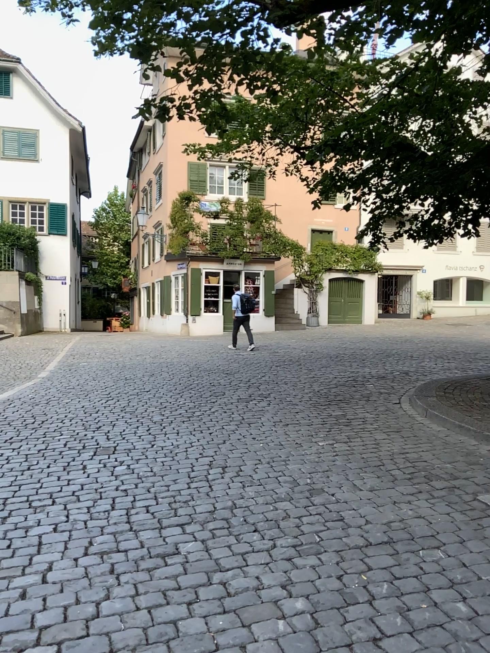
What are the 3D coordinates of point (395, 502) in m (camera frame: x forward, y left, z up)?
(3.64, -1.01, -1.20)

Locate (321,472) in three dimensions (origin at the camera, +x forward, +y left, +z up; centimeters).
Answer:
(425, -59, -116)

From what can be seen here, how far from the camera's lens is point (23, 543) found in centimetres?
312

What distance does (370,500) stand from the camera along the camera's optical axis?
3.69m

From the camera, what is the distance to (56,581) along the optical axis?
2.70 m

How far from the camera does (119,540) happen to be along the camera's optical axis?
3.13 m

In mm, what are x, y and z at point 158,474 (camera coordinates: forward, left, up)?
(4250, 689, -1176)

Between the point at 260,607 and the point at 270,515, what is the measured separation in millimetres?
1008

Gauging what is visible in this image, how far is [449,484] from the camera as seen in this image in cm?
395

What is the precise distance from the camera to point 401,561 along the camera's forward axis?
113 inches

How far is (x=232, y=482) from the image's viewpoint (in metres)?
4.07

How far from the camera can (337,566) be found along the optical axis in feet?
9.23

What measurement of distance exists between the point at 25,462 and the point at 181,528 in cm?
191

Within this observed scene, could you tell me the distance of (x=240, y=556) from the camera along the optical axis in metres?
2.93
